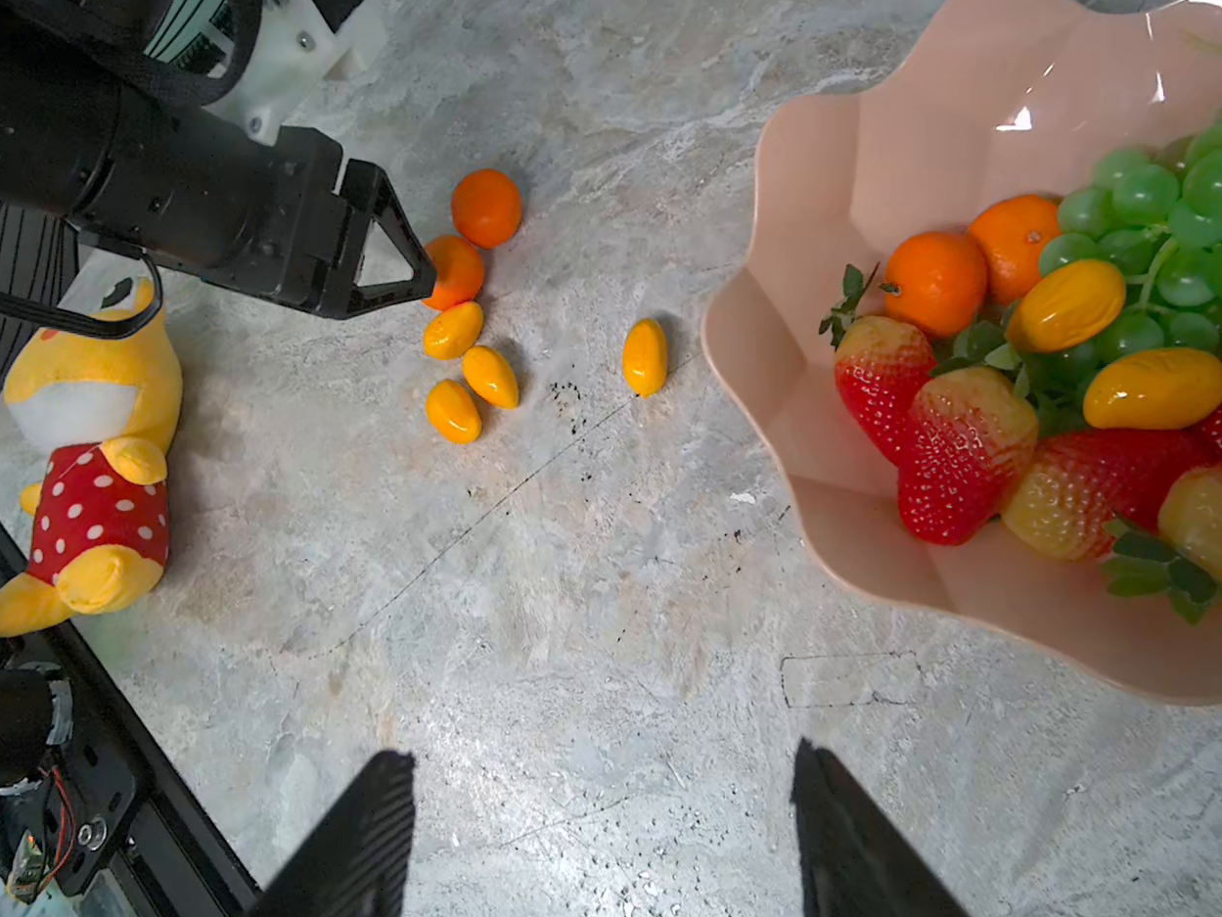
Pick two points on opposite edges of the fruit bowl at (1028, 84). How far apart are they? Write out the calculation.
True size ~ 23.6 cm
Edge pixels: (1105, 15), (1105, 678)
Size in pixels = 678 - 15 = 663 px
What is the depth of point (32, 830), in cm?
38.3
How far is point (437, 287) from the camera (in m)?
0.38
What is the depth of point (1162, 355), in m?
0.21
